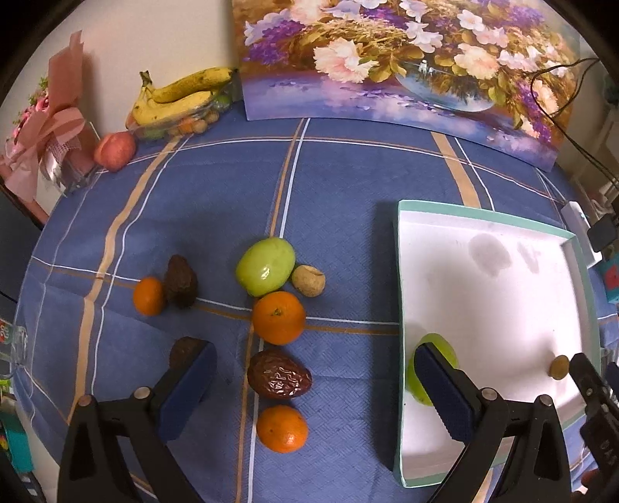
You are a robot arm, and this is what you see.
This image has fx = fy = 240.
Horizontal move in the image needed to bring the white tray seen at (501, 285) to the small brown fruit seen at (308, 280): left.
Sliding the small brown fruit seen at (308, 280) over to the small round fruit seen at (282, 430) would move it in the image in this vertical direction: down.
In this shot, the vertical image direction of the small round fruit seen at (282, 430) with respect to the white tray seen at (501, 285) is down.
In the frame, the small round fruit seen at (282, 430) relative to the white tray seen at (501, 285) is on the left.
